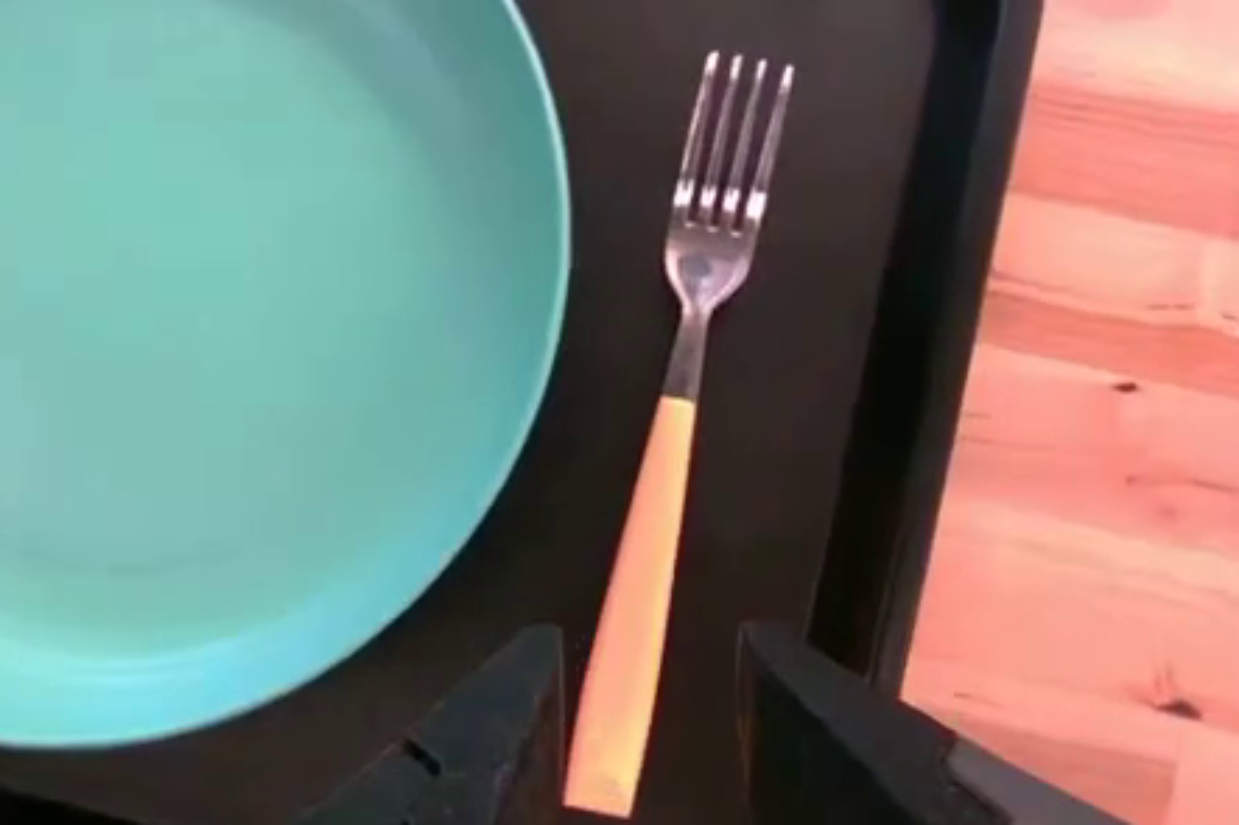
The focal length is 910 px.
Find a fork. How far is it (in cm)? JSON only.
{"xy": [672, 460], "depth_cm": 24.1}
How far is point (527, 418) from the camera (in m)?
0.218
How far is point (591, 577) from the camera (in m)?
0.253
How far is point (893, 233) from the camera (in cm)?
25.3
